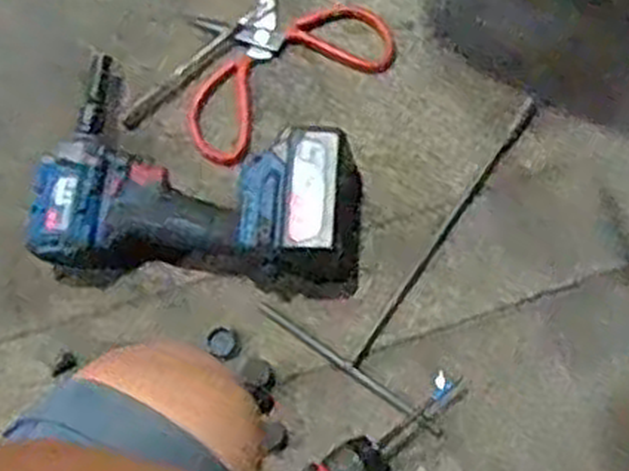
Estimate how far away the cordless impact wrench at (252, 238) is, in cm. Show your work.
Edge pixels: (37, 166), (358, 267)
Actual size parallel to the image plane ≈ 27.5 cm
Apparent size = √((358 - 37)² + (267 - 166)²) = 337 px
Focal length ≈ 920 px
Depth = focal length · actual size / apparent size = 920 · 27.5 / 337 = 75.1 cm
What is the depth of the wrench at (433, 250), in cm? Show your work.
Edge pixels: (260, 312), (536, 101)
Actual size parallel to the image plane ≈ 29.3 cm
Apparent size = √((536 - 260)² + (312 - 101)²) = 347 px
Depth = focal length · actual size / apparent size = 920 · 29.3 / 347 = 77.7 cm
